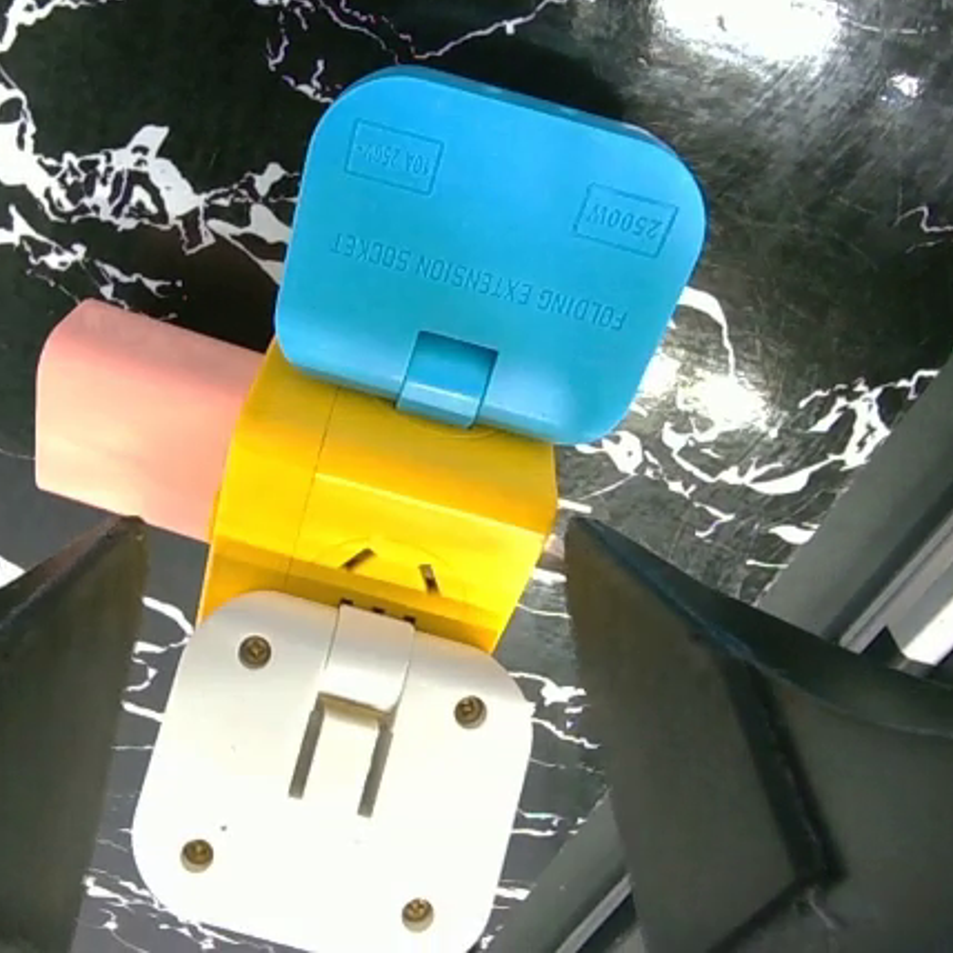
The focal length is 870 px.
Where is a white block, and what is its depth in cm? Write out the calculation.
Position in the image: (334, 787)
Opposite edges: (159, 737), (512, 825)
Size in pixels = √((512 - 159)² + (825 - 737)²) = 364 px
Physical size ≈ 6.4 cm
Depth = focal length · physical size / size in pixels = 870 · 6.4 / 364 = 15.3 cm
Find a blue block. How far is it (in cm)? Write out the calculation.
Position in the image: (489, 254)
Opposite edges: (297, 206), (671, 311)
Size in pixels = √((671 - 297)² + (311 - 206)²) = 388 px
Physical size ≈ 6.4 cm
Depth = focal length · physical size / size in pixels = 870 · 6.4 / 388 = 14.4 cm
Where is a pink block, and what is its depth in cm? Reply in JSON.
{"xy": [134, 432], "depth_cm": 17.7}
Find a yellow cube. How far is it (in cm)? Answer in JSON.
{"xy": [389, 498], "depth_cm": 15.1}
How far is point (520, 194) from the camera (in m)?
0.137
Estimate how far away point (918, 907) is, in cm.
6.0
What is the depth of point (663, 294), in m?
0.142
